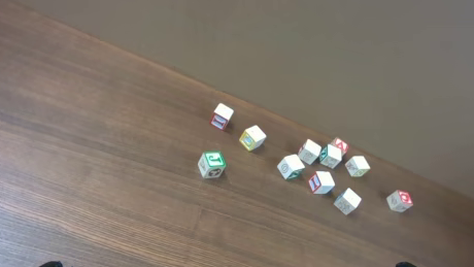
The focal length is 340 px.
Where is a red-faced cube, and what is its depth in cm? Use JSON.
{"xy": [400, 201], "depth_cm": 63.3}
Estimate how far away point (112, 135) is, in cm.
50.6
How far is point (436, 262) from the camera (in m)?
0.61
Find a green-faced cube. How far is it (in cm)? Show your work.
Location: (212, 164)
Endpoints: (198, 164), (226, 164)
Apparent size = 226 - 198 = 28 px
True size ~ 4.4 cm
Depth = focal length * true size / apparent size = 340 * 4.4 / 28 = 53.4 cm
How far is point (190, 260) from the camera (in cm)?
43.3
